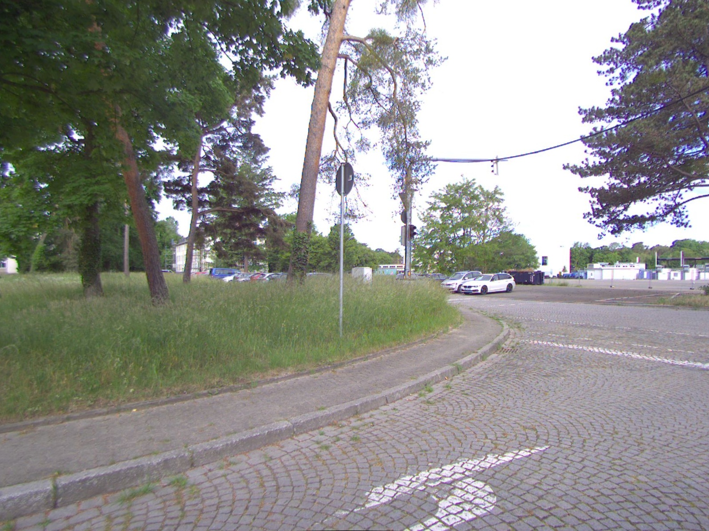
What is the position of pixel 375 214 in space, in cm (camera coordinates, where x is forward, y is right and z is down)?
(1593, 77, -179)

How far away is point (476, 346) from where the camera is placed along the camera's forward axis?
8.55m

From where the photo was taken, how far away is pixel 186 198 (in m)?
31.1

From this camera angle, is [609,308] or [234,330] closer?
[234,330]

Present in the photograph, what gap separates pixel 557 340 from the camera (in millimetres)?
9888

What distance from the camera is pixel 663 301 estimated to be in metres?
20.5

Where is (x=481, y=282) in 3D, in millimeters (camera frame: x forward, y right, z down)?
(31278, 9106, 1205)

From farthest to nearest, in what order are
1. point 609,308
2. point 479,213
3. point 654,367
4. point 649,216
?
point 479,213 → point 649,216 → point 609,308 → point 654,367

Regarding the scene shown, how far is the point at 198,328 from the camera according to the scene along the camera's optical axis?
6677 mm

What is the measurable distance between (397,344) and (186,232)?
22650 mm

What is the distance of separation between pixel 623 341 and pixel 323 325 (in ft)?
21.5

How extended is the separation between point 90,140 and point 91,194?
892 cm

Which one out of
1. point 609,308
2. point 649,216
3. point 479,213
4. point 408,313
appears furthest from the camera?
point 479,213

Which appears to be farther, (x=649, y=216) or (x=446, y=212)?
(x=446, y=212)

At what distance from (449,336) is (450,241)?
32609 mm

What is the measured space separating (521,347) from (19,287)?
673 inches

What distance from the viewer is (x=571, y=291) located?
2843 centimetres

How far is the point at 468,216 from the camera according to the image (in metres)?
39.8

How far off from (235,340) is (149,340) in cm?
155

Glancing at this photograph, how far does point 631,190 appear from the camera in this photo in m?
25.7

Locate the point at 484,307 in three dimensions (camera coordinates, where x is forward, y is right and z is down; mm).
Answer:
(18226, 5414, 1699)

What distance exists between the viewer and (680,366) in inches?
281

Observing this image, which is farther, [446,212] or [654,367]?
[446,212]
